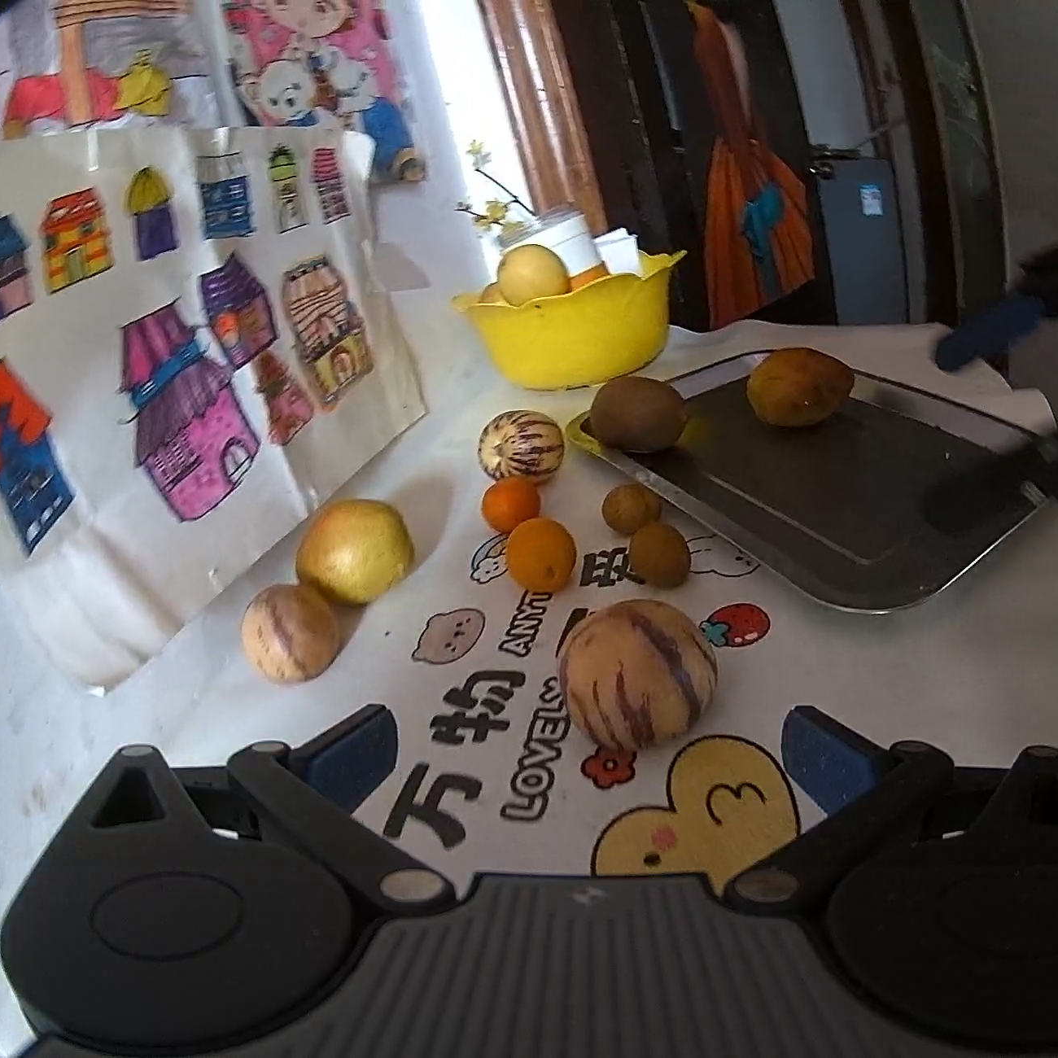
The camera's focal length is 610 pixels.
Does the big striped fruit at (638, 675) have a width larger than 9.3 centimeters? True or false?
False.

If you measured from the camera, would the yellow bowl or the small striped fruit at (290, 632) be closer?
The small striped fruit.

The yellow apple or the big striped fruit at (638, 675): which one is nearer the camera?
The big striped fruit.

